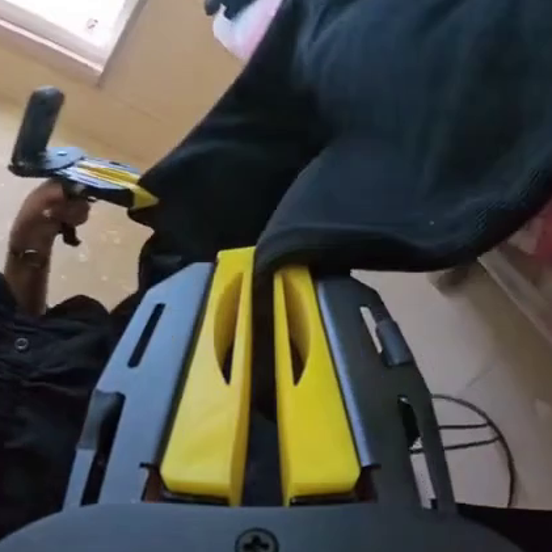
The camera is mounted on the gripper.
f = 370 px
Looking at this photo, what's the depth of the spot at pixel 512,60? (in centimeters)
17.9
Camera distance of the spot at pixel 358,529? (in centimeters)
4.8
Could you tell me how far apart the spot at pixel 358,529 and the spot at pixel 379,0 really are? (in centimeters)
39.3
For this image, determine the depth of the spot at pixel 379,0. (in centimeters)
28.6
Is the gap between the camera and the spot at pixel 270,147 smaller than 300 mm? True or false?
False.
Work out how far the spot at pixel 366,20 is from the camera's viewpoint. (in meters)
0.298
